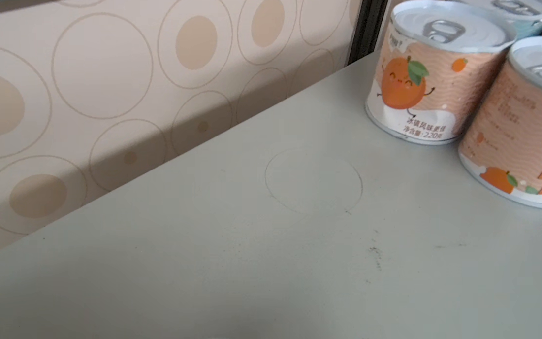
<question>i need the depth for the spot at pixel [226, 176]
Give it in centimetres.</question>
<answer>20.2 centimetres</answer>
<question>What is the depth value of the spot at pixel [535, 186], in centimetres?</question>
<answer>19.7 centimetres</answer>
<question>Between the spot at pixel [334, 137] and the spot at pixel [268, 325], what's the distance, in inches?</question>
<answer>5.5 inches</answer>
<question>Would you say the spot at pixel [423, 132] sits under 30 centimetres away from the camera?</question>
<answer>Yes</answer>
